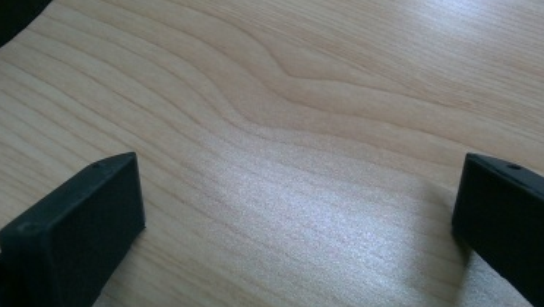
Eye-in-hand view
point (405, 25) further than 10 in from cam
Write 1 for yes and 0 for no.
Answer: 0
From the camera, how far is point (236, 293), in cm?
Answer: 9.2 cm.
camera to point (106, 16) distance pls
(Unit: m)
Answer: 0.134 m.
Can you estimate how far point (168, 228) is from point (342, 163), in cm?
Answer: 6.1 cm.
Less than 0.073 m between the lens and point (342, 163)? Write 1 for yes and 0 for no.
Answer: 0
